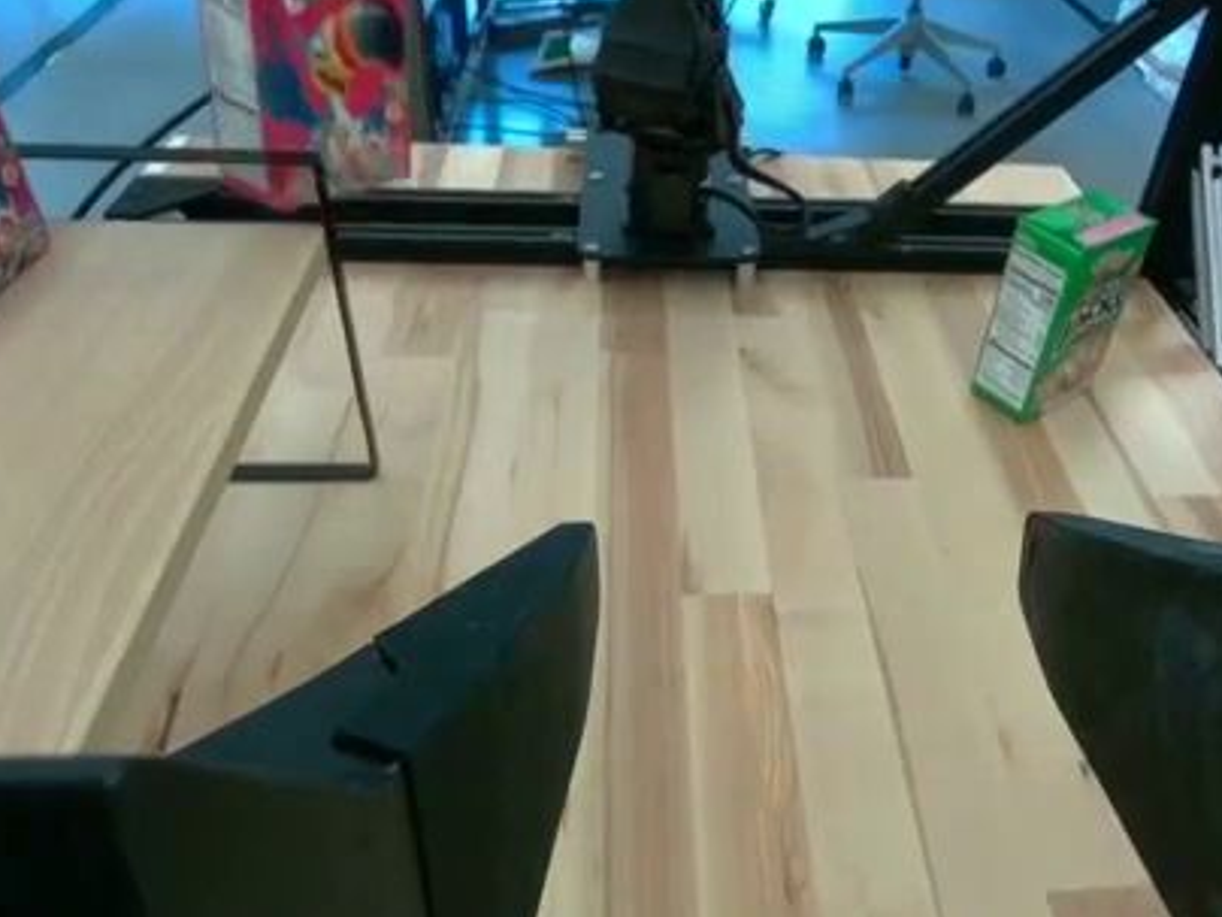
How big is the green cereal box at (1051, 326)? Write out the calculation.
Physical size ~ 13.8 cm
Edges: (1020, 422), (1095, 195)
Apparent size = sqrt((1095 - 1020)**2 + (422 - 195)**2) = 239 px
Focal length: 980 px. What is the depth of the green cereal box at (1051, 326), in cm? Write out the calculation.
Distance = focal length * physical size / apparent size = 980 * 13.8 / 239 = 56.6 cm
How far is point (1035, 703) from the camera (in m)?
0.437
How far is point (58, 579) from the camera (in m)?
0.266
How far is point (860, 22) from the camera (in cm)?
369.9
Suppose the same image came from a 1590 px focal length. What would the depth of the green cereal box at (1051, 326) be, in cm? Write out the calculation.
Distance = focal length * physical size / apparent size = 1590 * 13.8 / 239 = 91.8 cm
